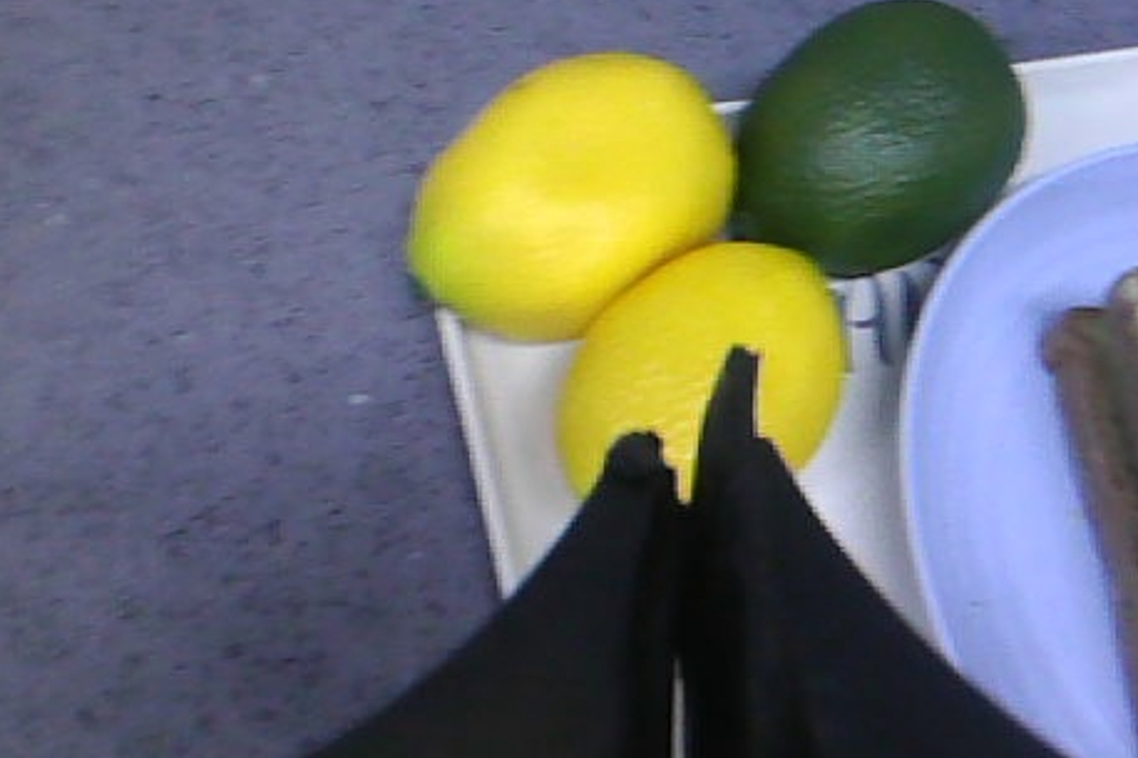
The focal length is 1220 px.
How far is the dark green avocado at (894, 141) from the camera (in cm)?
32.1
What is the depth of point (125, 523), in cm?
27.8
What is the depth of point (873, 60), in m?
0.305
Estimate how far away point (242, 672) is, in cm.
26.6
